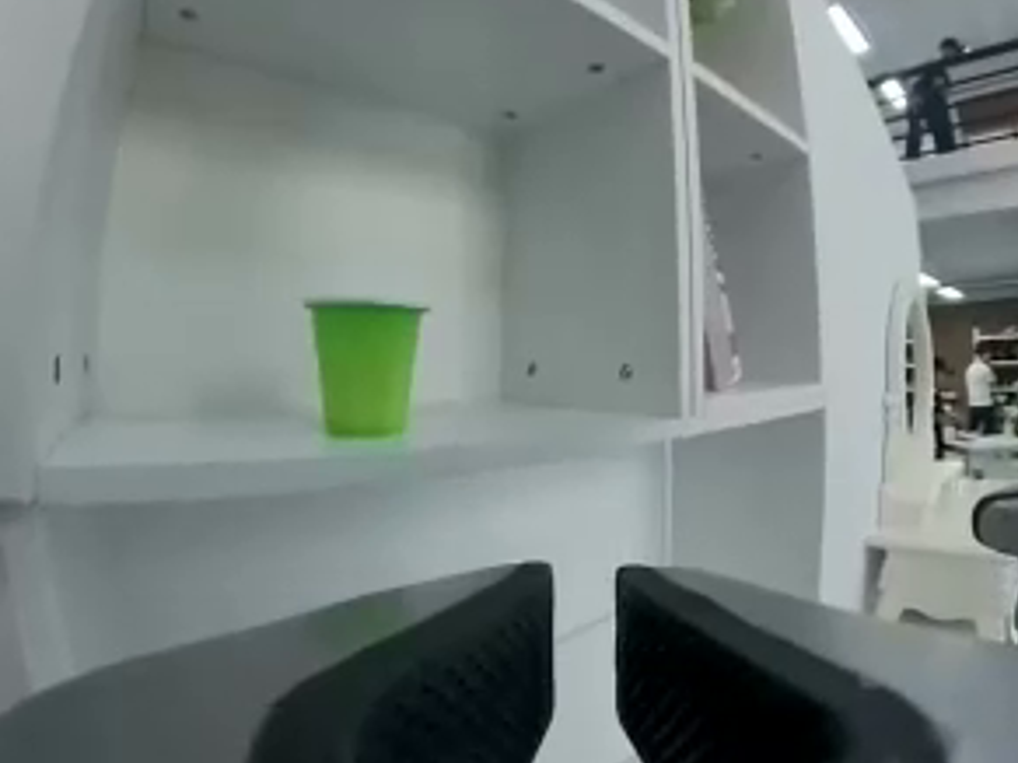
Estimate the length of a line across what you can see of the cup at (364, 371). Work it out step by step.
Physical size ~ 5.5 cm
Edges: (316, 371), (414, 371)
Size in the image = 414 - 316 = 98 px
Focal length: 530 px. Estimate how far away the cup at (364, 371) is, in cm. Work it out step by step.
Distance from the camera = focal length * physical size / size in the image = 530 * 5.5 / 98 = 29.7 cm
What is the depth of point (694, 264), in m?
0.42
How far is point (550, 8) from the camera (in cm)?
36.0
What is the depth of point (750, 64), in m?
0.68
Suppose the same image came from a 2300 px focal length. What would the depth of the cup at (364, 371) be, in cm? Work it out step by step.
Distance from the camera = focal length * physical size / size in the image = 2300 * 5.5 / 98 = 129.1 cm
